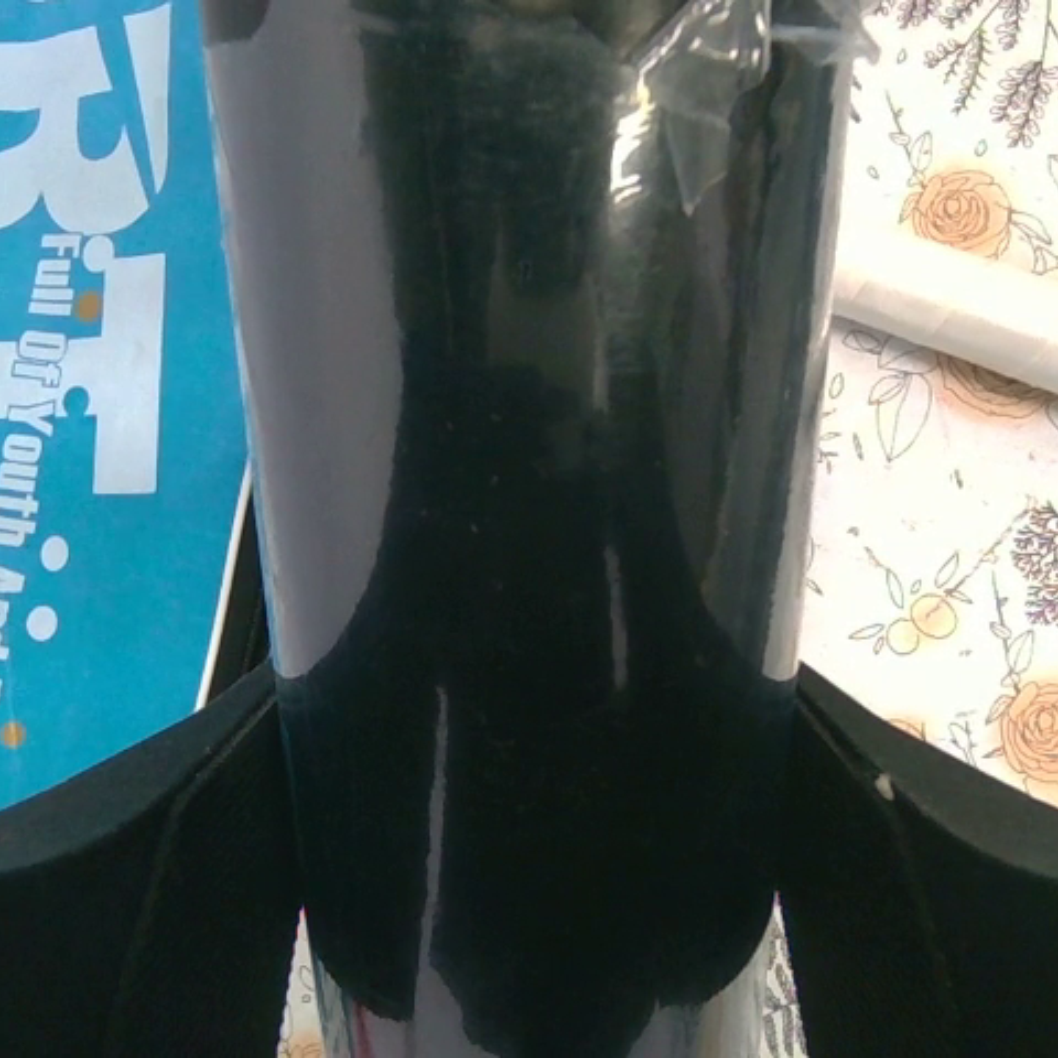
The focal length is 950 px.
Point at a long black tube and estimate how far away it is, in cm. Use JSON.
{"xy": [532, 336], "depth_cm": 7.9}
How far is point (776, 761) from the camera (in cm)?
10.8
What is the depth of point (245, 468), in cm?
29.5
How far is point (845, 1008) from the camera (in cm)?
9.7
